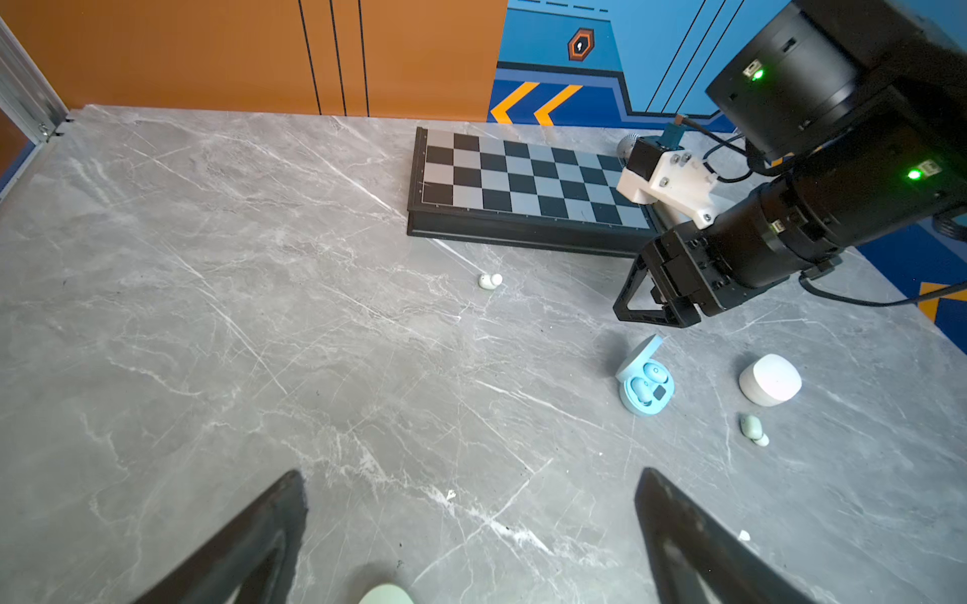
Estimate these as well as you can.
[request] If this photo were flipped left to right, which half would the closed white case at [769, 378] appear in, right or left?
(1) left
(2) right
[reply] 1
[request] Moving the mint earbud at [751, 429] the greatest distance sideways to touch a side border, which border, left or right, would it touch?
(1) left
(2) right
[reply] 1
